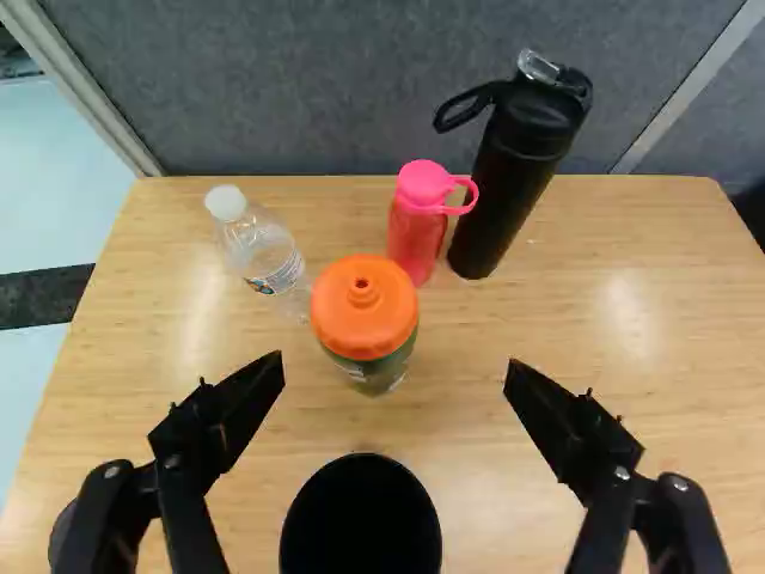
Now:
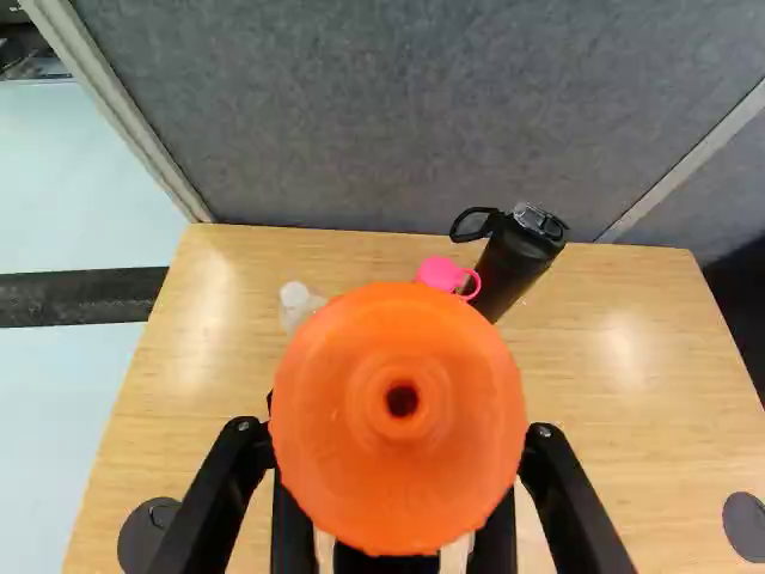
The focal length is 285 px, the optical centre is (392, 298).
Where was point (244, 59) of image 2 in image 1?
out of view
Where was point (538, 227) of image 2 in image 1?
[553, 78]
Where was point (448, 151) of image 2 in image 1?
[430, 51]
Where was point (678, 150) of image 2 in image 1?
[701, 39]
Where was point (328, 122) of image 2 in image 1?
[276, 16]
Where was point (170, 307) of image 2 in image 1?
[112, 271]
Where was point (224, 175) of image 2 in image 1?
[164, 108]
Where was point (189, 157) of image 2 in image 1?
[120, 86]
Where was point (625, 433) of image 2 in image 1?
[665, 381]
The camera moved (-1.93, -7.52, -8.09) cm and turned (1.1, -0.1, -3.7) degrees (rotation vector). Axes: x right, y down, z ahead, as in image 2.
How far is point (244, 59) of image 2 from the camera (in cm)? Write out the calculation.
In image 1: out of view, so can't triangulate
Estimated depth: about 34.0 cm
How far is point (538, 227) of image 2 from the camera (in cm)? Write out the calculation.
In image 1: (553, 78)
Lens distortion: small
With the camera's turn undone = (553, 78) rotated by (-1.1, 0.1, 3.7) degrees = (565, 97)
Shift in y = 97 - 227 = -130 px
Pixels from centre = 97 - 298 = -201 px
Depth = (focal length * move down - pixels from centre * move ahead) / shift = (285 * (-7.52) - (-201) * (-8.09)) / (-130) = (-2143.2 - 1626.09) / (-130) = -3769.29 / (-130) = 29.0 cm
